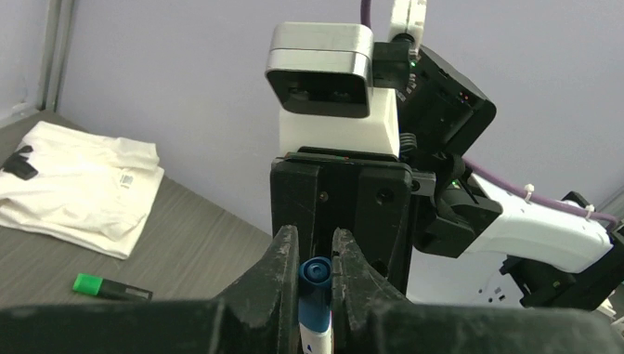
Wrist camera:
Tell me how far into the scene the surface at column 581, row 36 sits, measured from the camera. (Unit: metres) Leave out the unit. 0.595
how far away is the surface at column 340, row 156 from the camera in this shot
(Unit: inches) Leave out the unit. 7.6
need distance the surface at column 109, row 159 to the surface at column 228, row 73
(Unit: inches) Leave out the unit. 10.5
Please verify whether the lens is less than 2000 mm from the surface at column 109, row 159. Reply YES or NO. YES
